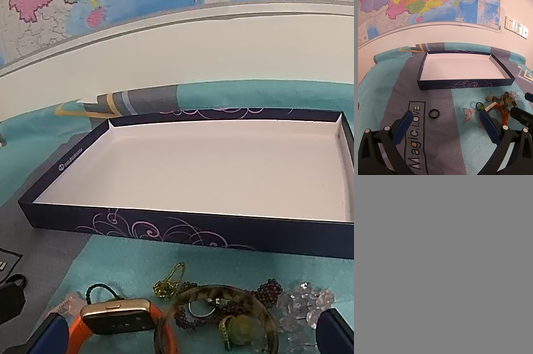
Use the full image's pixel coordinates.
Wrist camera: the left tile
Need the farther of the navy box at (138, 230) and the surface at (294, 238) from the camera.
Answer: The navy box at (138, 230) is more distant.
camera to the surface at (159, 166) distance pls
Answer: Roughly 31.6 centimetres.
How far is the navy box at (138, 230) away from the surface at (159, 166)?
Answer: About 10.6 centimetres apart.
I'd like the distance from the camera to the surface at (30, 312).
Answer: 18.7 centimetres from the camera.
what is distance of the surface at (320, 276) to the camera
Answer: Roughly 16.5 centimetres from the viewpoint.
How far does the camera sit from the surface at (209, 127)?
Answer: Estimated at 35.3 centimetres.
